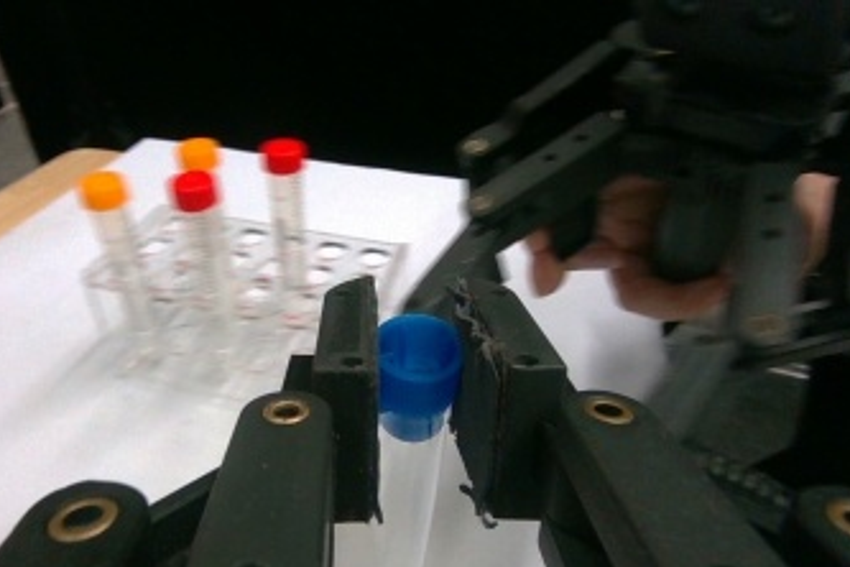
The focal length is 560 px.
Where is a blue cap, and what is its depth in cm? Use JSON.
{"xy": [419, 361], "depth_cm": 9.4}
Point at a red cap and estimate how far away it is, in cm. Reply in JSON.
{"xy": [282, 149], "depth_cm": 27.4}
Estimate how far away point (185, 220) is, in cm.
25.0
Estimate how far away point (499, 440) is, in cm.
7.8
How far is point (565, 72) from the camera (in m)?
0.168
